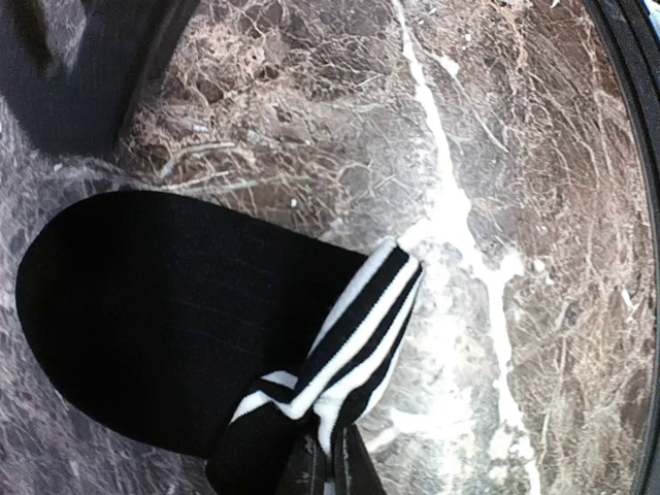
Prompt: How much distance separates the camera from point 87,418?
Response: ~3.7 inches

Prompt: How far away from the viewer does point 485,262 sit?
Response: ~4.3 inches

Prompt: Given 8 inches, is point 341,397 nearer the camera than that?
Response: Yes

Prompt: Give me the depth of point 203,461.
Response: ~3.8 inches

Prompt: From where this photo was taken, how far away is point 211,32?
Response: ~4.2 inches

